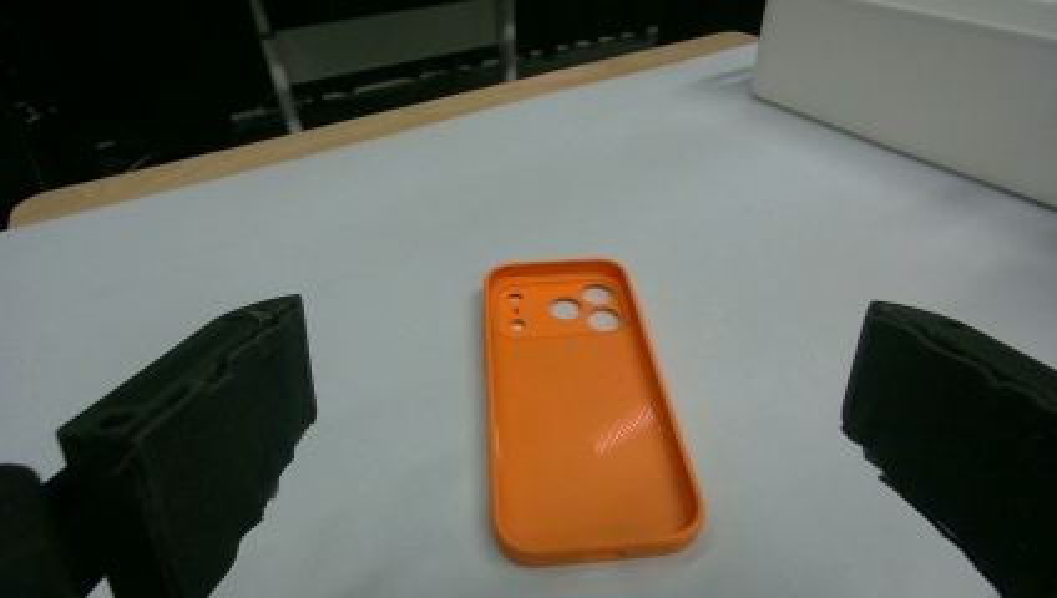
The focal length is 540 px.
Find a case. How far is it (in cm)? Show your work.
Location: (587, 399)
Endpoints: (490, 416), (669, 404)
Apparent size = sqrt((669 - 490)^2 + (416 - 404)^2) = 179 px
Real size ≈ 7.7 cm
Distance = focal length * real size / apparent size = 540 * 7.7 / 179 = 23.2 cm
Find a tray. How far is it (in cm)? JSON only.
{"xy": [911, 88], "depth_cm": 38.2}
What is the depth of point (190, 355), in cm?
6.8
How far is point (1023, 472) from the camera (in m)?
0.062
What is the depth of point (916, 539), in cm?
19.1
